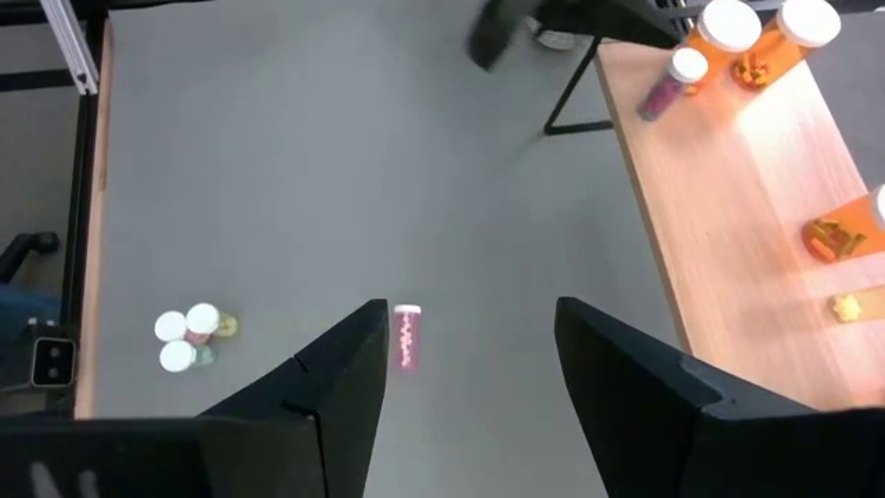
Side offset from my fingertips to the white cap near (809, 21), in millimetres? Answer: right: 271 millimetres
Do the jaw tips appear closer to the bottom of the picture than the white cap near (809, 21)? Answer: yes
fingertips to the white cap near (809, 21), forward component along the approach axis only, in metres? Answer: approx. 0.283 metres
